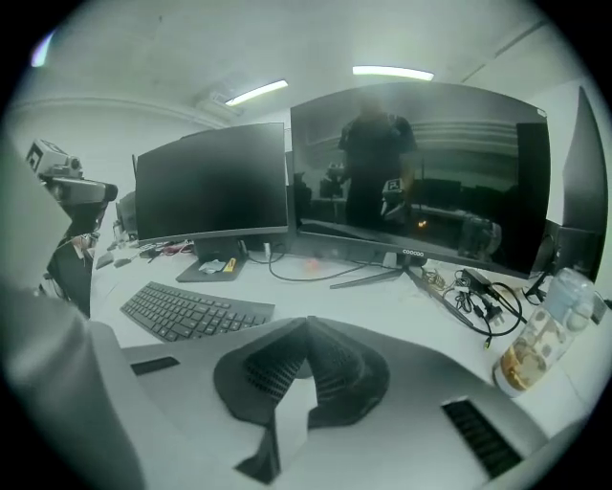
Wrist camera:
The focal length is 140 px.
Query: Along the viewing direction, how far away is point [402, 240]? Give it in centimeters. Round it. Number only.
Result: 28
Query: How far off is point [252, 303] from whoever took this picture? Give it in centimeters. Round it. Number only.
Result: 26
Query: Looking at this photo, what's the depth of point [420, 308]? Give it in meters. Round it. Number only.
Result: 0.25
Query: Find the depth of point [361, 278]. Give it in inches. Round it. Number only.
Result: 15
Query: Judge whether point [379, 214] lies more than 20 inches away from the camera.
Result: no
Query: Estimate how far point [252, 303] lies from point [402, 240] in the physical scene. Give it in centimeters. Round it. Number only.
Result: 33
